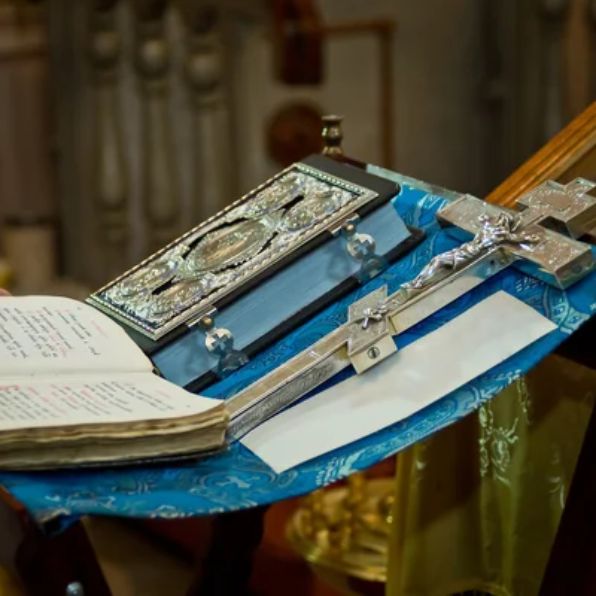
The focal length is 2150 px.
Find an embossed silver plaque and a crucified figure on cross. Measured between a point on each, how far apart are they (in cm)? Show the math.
Embossed silver plaque: pixel (230, 249), depth ≈ 162.4 cm
Crucified figure on cross: pixel (473, 248), depth ≈ 151.8 cm
Gap across the image ≈ 17.2 cm
Depth gap = 162.4 − 151.8 = 10.6 cm
Total distance = √(gap across the image² + depth gap²) = √(17.2² + 10.6²) = 20.2 cm
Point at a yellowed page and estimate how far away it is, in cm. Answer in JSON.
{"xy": [30, 403], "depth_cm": 139.0}
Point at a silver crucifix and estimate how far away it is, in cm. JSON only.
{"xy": [438, 286], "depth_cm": 151.4}
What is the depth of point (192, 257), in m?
1.638
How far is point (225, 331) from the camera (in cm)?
153.9
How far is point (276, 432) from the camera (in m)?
1.444
